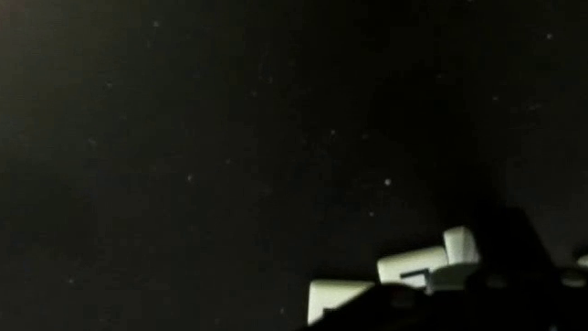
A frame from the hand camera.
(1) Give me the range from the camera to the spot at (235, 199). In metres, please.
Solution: Looks like 0.173 m.
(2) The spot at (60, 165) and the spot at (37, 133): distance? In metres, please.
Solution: approx 0.009 m
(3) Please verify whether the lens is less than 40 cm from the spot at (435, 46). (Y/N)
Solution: Y.
